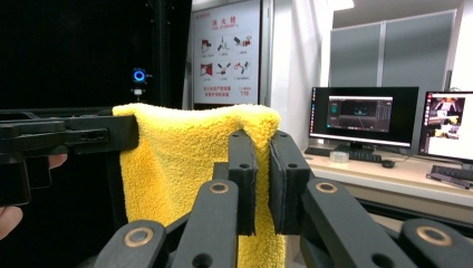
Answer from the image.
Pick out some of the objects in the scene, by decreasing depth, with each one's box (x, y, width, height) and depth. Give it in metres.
1. black keyboard: [305, 147, 77, 16]; 1.565 m
2. black computer monitor: [309, 87, 109, 65]; 1.554 m
3. white instruction poster: [192, 0, 68, 104]; 1.505 m
4. tape roll: [330, 151, 19, 12]; 1.372 m
5. black computer mouse: [382, 160, 13, 9]; 1.286 m
6. black computer monitor: [418, 92, 55, 73]; 1.271 m
7. black keyboard: [431, 165, 42, 17]; 1.117 m

